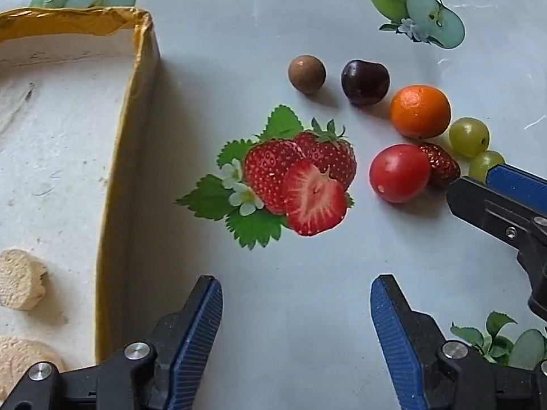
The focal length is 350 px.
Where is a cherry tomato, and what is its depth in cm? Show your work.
Position in the image: (398, 171)
Opposite edges: (382, 150), (417, 194)
Apparent size = sqrt((417 - 382)^2 + (194 - 150)^2) = 56 px
True size: about 2.8 cm
Distance from the camera = focal length * true size / apparent size = 350 * 2.8 / 56 = 17.5 cm
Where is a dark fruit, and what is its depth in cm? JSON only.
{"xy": [364, 79], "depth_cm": 18.8}
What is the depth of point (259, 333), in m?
0.15
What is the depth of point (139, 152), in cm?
16.6
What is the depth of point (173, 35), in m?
0.19
